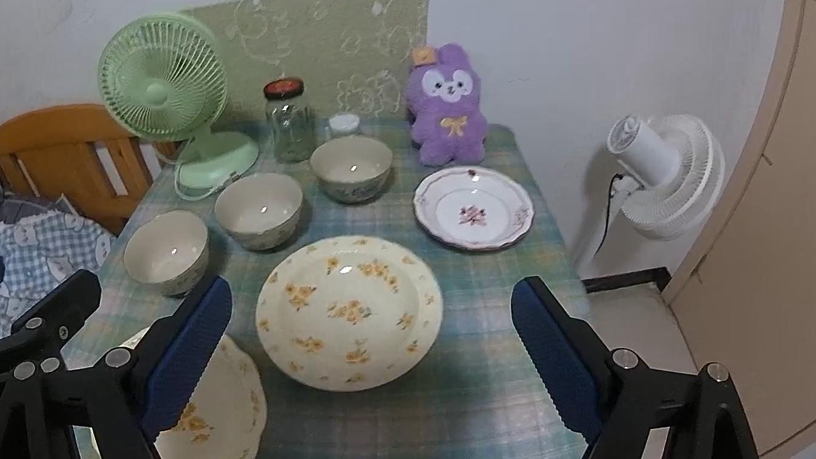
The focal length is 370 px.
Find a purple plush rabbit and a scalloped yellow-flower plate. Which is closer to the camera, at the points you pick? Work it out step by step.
Purple plush rabbit: pixel (442, 93), depth ≈ 62.2 cm
Scalloped yellow-flower plate: pixel (348, 312), depth ≈ 41.6 cm
Compare the depths: 41.6 < 62.2
Closer to the camera: scalloped yellow-flower plate
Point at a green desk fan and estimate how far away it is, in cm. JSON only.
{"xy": [160, 71], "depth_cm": 45.1}
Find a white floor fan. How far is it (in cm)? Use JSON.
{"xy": [667, 191], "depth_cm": 58.0}
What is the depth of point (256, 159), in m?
0.688
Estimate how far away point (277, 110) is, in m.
0.608
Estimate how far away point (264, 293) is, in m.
0.409
